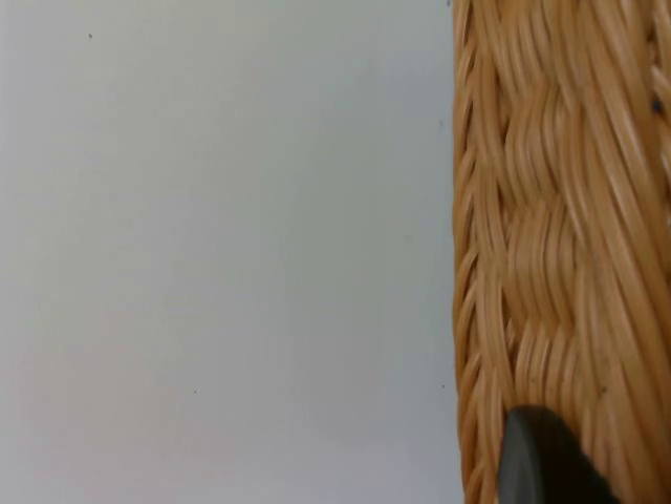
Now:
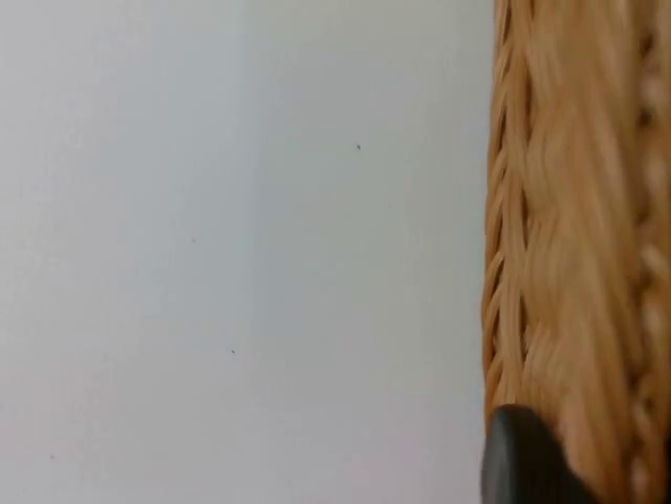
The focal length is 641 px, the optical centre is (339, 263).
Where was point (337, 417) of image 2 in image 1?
[69, 261]
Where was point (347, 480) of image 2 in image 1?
[79, 310]
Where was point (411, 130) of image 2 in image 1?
[133, 38]
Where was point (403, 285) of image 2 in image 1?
[127, 159]
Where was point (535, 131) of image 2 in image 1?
moved
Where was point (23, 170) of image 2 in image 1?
out of view
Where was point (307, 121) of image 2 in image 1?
[40, 22]
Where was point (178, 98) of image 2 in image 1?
out of view
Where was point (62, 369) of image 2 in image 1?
out of view
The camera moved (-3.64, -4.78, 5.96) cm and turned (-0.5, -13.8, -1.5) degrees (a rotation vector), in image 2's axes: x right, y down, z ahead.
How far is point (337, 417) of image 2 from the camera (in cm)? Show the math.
Match in image 1: (69, 261)
Lens distortion: small
Corrected for the turn = (69, 261) rotated by (0.5, 13.8, 1.5) degrees = (237, 251)
Disparity in y = 251 − 417 = -166 px
Pixels from centre = 251 − 263 = -12 px
Depth = (focal length × move down − pixels from centre × move ahead) / disparity = (641 × (-4.78) − (-12) × 5.96) / (-166) = (-3063.98 − (-71.52)) / (-166) = -2992.46 / (-166) = 18.0 cm
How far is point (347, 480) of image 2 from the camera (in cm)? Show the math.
Match in image 1: (79, 310)
Lens distortion: small
Corrected for the turn = (79, 310) rotated by (0.5, 13.8, 1.5) degrees = (245, 297)
Disparity in y = 297 − 480 = -183 px
Pixels from centre = 297 − 263 = 34 px
Depth = (focal length × move down − pixels from centre × move ahead) / disparity = (641 × (-4.78) − 34 × 5.96) / (-183) = (-3063.98 − 202.64) / (-183) = -3266.62 / (-183) = 17.9 cm
